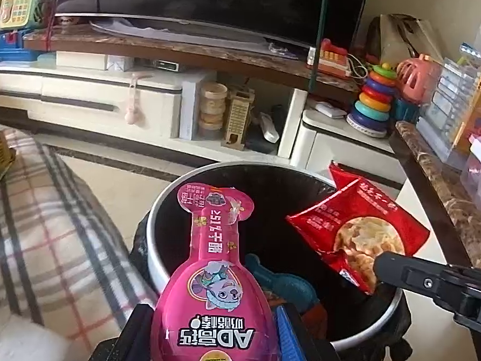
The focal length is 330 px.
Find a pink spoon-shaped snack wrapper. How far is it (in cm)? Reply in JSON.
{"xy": [215, 251], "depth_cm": 13.5}
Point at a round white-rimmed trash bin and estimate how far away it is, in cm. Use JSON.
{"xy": [169, 197], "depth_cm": 26.4}
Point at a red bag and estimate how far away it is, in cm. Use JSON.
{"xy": [358, 235], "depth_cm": 18.9}
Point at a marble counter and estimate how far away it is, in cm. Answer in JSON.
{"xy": [476, 224], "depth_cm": 41.5}
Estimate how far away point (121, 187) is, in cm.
110.6
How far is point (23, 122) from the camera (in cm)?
127.7
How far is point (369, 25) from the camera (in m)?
1.00
